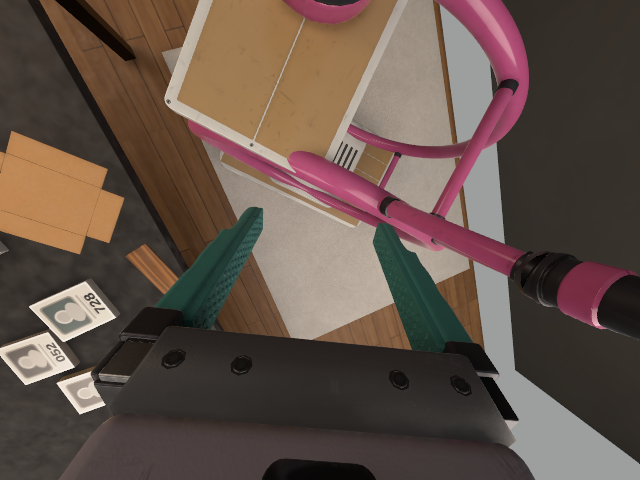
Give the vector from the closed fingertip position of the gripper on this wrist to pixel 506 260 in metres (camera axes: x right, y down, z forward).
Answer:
(0.189, 0.031, 0.067)

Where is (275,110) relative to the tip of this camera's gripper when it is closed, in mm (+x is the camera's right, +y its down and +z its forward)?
(-67, -184, 180)

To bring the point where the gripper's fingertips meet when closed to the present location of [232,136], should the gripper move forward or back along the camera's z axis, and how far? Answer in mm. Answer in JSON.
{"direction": "forward", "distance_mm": 177}

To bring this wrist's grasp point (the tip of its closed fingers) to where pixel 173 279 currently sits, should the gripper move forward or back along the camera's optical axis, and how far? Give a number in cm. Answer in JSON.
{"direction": "forward", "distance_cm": 47.9}

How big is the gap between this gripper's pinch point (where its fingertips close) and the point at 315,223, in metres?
1.276

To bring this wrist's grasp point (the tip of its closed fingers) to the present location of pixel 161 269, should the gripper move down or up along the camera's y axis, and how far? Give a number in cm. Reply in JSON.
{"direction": "down", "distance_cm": 9.1}

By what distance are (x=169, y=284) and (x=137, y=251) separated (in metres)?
0.117

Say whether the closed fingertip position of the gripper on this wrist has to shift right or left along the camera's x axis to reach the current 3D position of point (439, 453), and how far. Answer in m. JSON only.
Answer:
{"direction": "right", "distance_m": 0.022}

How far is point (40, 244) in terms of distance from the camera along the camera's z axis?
564mm

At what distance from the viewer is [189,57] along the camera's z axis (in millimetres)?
312

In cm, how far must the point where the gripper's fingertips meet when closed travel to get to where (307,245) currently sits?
129.8

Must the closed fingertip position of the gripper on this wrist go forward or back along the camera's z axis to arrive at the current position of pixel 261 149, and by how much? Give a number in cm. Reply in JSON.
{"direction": "forward", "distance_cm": 19.0}

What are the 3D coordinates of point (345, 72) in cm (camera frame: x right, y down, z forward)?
(3.9, -25.8, 35.8)

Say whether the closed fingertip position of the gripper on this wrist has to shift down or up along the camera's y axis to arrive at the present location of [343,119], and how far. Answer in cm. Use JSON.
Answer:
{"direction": "up", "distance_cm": 18.4}

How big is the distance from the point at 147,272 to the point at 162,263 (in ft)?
0.149

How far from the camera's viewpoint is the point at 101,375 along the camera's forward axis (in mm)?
55

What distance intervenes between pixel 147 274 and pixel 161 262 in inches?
1.95

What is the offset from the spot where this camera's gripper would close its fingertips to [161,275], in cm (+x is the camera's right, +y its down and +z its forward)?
(-43.5, 10.8, 47.0)

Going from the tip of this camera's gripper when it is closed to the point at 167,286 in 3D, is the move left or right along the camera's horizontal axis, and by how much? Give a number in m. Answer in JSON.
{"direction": "left", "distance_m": 0.425}

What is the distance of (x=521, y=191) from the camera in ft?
5.150
